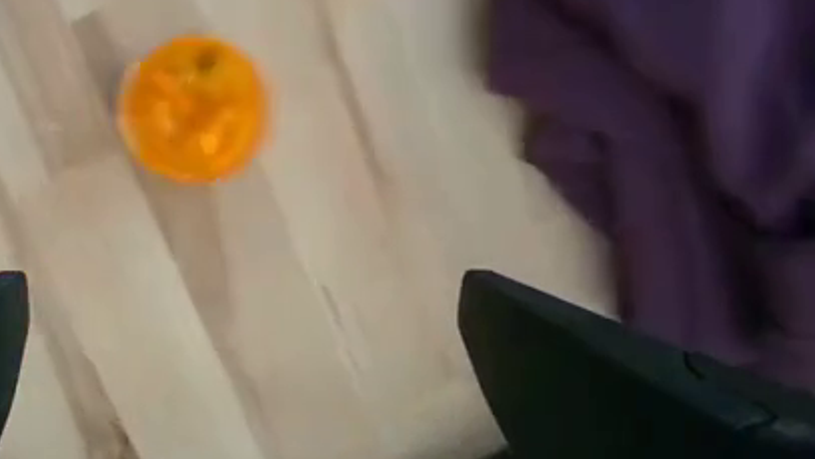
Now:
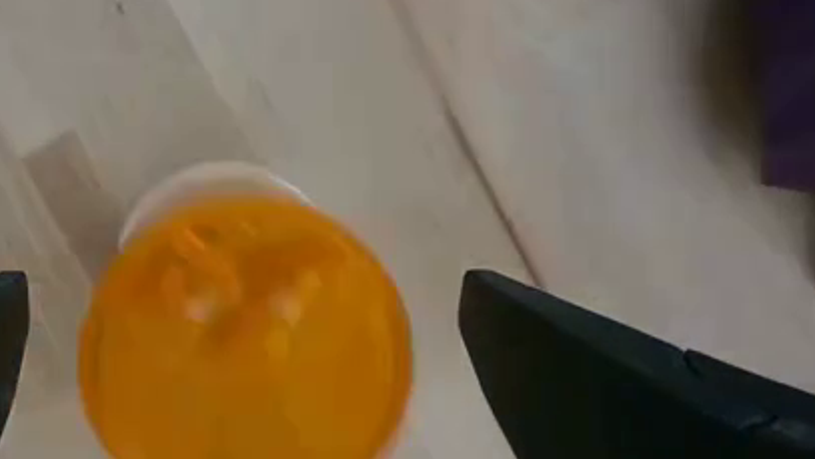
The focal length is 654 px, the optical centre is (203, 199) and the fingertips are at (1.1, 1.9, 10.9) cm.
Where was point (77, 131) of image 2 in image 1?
[104, 10]
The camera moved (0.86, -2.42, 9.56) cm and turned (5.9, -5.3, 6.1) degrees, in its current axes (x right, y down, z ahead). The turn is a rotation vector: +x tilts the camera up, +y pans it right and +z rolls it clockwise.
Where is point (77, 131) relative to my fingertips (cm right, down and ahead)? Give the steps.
Same point in image 1: (104, 10)
Lens distortion: small
Corrected for the turn = (104, 10) rotated by (-5.9, 5.3, -6.1) degrees = (151, 91)
Parallax in x = 151 - 77 = 74 px
Pixels from centre = 151 - 203 = -52 px
Depth = (focal length * move right - pixels from centre * move ahead) / parallax = (654 * 0.86 - (-52) * 9.56) / 74 = (562.44 - (-497.12)) / 74 = 1059.56 / 74 = 14.3 cm
Right of the camera = (x - centre x) * depth / focal length = (77 - 203) * 14.3 / 654 = -2.8 cm
Down from the camera = (y - centre y) * depth / focal length = (131 - 199) * 14.3 / 654 = -1.5 cm
Offset = (right, down, depth) - fingertips = (-2.8, -1.5, 14.3) - (1.1, 1.9, 10.9) = (-3.9, -3.4, 3.4) cm
Between the fingers? no
